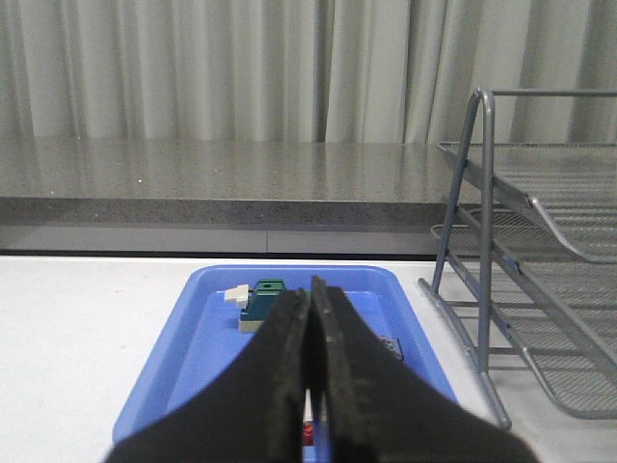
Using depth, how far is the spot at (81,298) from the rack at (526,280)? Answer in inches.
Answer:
19.9 inches
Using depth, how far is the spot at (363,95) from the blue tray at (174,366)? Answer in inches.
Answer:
37.2 inches
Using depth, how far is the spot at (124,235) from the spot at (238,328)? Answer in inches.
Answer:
11.4 inches
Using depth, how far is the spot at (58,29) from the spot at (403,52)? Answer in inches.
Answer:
33.9 inches
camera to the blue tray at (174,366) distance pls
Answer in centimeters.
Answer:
44.6 centimeters
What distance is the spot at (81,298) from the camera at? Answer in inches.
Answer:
23.3 inches
